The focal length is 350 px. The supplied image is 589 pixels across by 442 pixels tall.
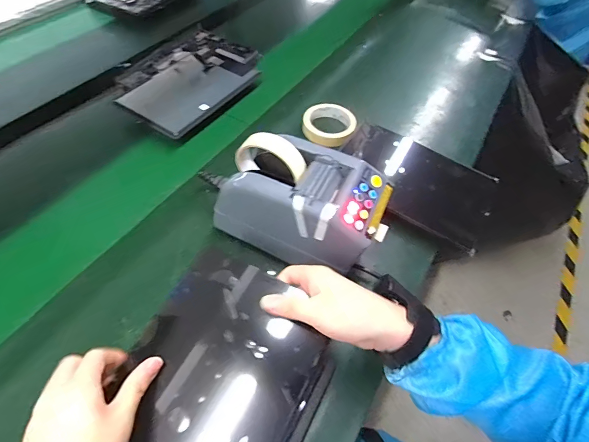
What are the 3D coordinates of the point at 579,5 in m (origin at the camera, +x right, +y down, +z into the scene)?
(0.937, -0.708, 1.095)

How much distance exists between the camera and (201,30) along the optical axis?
79.3 centimetres

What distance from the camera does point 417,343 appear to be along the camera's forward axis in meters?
0.335

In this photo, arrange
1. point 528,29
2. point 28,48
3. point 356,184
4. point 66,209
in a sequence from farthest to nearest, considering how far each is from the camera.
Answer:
point 528,29, point 28,48, point 66,209, point 356,184

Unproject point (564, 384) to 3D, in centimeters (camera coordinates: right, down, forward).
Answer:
(25.4, 15.3, 33.4)

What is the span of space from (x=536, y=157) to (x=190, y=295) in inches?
40.21

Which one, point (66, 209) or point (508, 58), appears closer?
point (66, 209)

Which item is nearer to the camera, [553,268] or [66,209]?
[66,209]

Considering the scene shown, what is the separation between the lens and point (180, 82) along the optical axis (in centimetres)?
68.9

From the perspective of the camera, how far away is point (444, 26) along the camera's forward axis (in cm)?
93.7

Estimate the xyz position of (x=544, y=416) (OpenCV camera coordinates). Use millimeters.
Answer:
(225, 176, 323)

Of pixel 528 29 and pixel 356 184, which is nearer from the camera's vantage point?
pixel 356 184

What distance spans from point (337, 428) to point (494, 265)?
1.087m

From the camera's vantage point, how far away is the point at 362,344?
347 millimetres

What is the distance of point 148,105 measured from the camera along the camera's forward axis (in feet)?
2.068

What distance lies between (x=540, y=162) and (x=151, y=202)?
1.023 m

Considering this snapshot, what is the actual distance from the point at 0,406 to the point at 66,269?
20.6 cm

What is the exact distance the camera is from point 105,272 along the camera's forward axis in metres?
0.460

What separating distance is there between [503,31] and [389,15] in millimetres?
344

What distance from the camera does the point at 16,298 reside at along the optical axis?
1.629 ft

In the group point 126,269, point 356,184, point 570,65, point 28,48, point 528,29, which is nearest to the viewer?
point 356,184

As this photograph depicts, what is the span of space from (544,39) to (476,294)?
84.1 centimetres

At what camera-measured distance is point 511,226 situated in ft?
3.884
